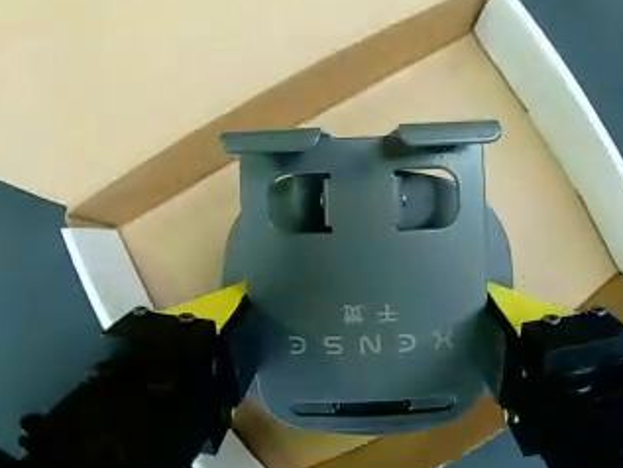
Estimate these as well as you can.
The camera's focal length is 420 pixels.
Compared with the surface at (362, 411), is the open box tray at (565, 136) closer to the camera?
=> no
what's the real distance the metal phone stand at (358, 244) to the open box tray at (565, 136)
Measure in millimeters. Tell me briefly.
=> That's roughly 112 millimeters.
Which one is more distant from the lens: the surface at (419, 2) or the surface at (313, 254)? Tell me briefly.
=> The surface at (419, 2) is the more distant one.
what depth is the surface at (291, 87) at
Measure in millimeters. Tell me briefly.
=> I'd estimate 136 millimeters.
